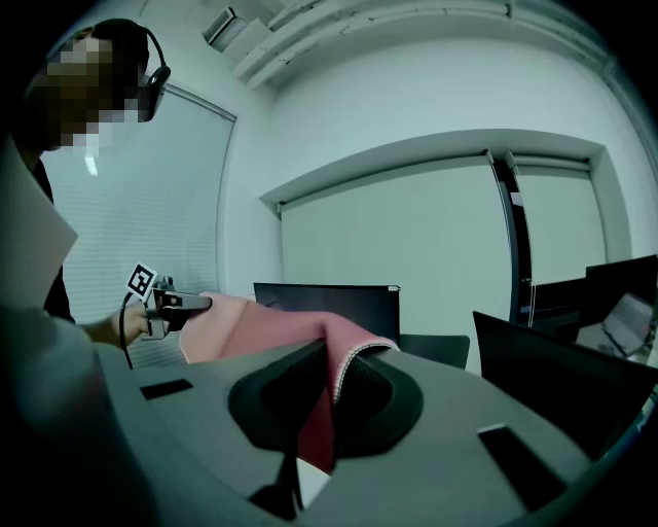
1. ok so pixel (396, 173) and pixel (335, 312), which one is further away from the camera in this shot
pixel (396, 173)
2. How far from the camera would you say pixel (460, 229) is (millimeters)? No need to be exact.
556 millimetres
3. Pixel (282, 136) is how far from the camera (millimeters)? No need to be exact.
903 millimetres
4. What's farther from the viewpoint: pixel (241, 209) or pixel (453, 286)?
pixel (241, 209)
5. Say the depth of pixel (461, 184). Give it in millimeters. No need to be exact.
539 millimetres
6. Please give distance of pixel (282, 136) from pixel (396, 173). Give it in millimeters. No need to be exact.
843 millimetres
7. distance from pixel (461, 184) to pixel (335, 312) (millimeters)? No need to be exact.
769 millimetres
